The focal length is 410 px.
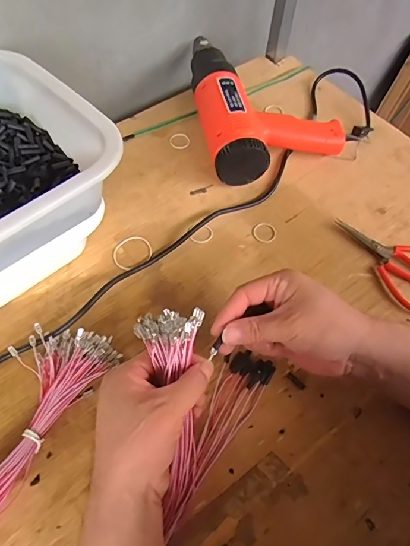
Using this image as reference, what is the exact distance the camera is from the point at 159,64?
0.655 m

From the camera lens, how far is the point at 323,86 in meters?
0.681

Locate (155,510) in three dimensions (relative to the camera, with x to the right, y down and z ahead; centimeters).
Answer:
(-3.7, 18.0, 31.0)

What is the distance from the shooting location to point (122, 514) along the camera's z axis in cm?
28.4

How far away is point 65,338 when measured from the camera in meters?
0.422

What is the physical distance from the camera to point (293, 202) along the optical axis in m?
0.543

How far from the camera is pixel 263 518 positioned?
357mm

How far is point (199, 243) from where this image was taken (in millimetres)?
502

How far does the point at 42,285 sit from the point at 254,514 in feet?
1.056

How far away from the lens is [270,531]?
0.352m

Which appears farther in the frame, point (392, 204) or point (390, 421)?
point (392, 204)

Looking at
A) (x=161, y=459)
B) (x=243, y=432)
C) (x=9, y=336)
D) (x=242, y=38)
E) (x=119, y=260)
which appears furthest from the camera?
(x=242, y=38)

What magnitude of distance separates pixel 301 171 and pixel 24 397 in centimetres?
43.9

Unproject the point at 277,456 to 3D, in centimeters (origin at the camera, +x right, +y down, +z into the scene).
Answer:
(6.8, 17.2, 38.4)

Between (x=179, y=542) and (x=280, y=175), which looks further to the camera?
(x=280, y=175)

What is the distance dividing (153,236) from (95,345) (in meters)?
0.157

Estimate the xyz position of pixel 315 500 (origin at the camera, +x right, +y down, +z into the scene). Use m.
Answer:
(0.099, 0.204, 0.367)

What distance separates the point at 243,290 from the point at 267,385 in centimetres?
10.8

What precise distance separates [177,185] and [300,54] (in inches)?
26.58

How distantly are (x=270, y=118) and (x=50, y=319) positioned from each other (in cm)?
37.4

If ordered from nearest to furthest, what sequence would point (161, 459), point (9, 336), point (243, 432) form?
1. point (161, 459)
2. point (243, 432)
3. point (9, 336)

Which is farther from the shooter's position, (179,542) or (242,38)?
(242,38)

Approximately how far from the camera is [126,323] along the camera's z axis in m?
0.447
